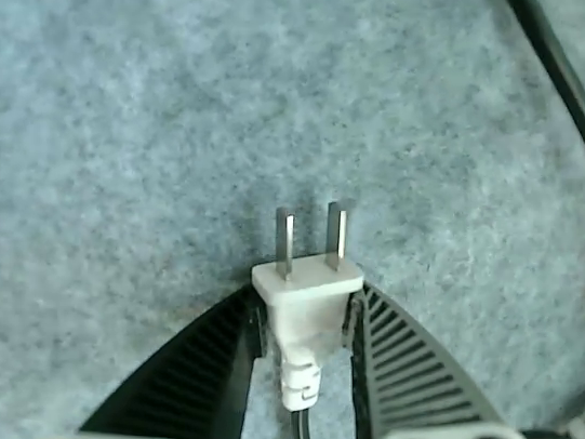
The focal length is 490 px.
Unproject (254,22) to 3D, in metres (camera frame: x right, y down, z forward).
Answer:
(-0.007, -0.039, 0.098)

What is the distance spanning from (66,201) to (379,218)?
0.070m

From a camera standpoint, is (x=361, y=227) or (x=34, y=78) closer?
(x=34, y=78)

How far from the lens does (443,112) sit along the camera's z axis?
0.378 ft

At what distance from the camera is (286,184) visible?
11.1cm

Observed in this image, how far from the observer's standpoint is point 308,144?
109mm

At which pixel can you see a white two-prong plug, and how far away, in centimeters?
(308, 315), 11.5 centimeters

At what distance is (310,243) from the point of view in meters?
0.118

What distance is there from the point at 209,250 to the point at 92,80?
1.66 inches

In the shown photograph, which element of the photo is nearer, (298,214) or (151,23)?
(151,23)

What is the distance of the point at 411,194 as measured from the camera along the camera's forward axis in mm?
121

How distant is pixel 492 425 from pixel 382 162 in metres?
0.061

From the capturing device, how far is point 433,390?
0.289 feet

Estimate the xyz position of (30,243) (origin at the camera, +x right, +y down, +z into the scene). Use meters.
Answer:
(-0.054, 0.005, 0.103)

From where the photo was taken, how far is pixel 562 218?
0.136 metres

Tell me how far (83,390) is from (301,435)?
58mm

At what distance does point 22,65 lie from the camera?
0.300 feet
